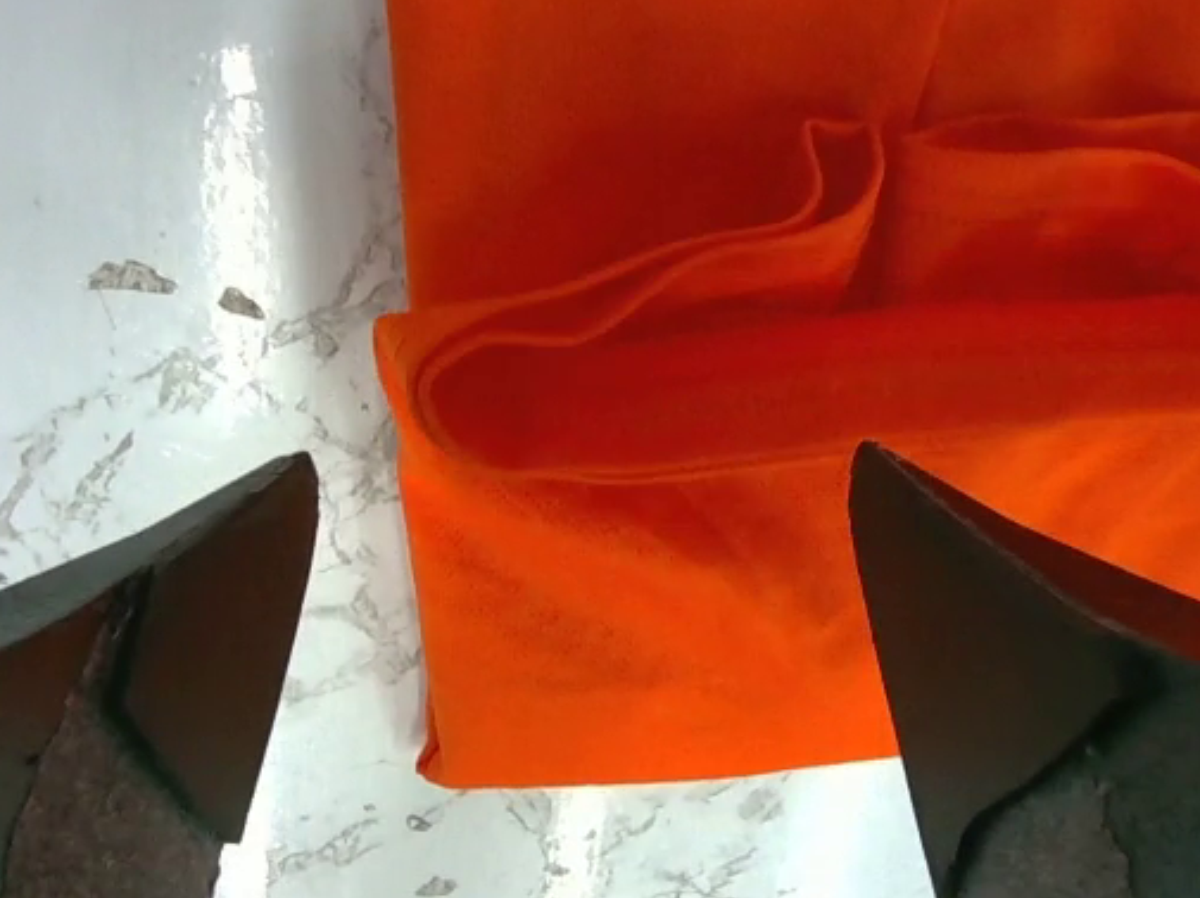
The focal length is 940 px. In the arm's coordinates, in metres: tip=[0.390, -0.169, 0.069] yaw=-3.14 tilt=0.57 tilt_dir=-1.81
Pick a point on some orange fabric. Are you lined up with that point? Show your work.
Orange fabric: pixel (844, 117)
Spot straight below the gripper: (570, 446)
Offset right in the picture: about 0.057 m
Offset up in the picture: about 0.052 m
Picture right, in the arm's axes = (cos(yaw), sin(yaw)) = (cos(-3.14), sin(-3.14)) = (-1.000, -0.002)
Picture up, in the arm's axes = (-sin(yaw), cos(yaw)) = (0.002, -1.000)
Move = offset right * picture right + offset up * picture up = 0.057 * (-1.000, -0.002) + 0.052 * (0.002, -1.000) = (-0.057, -0.052) m
Goal = tip + move = (0.390, -0.169) + (-0.057, -0.052) = (0.333, -0.221) m
Length of the move = sqrt((-0.057)^2 + (-0.052)^2) = 0.077 m
Lined up (within 0.02 m)? 0.077 >= 0.02, so no
